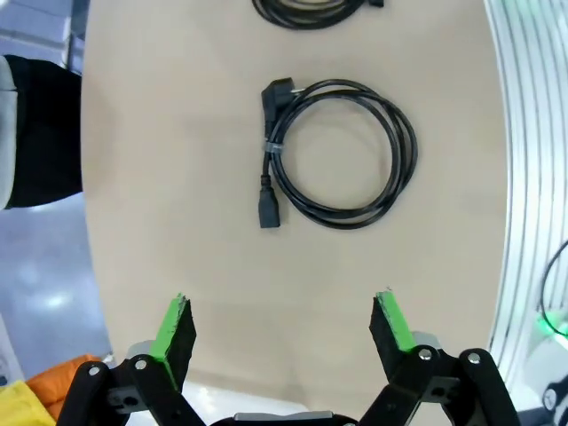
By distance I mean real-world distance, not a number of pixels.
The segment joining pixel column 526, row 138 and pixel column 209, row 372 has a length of 0.629 m.
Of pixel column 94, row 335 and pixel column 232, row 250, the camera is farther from pixel column 94, row 335.
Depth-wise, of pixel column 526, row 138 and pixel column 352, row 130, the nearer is pixel column 352, row 130.
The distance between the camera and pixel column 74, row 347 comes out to 1.844 m.
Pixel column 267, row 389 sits 0.423 m from the camera.
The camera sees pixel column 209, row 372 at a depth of 0.443 m.
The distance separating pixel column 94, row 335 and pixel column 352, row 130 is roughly 2.106 m.
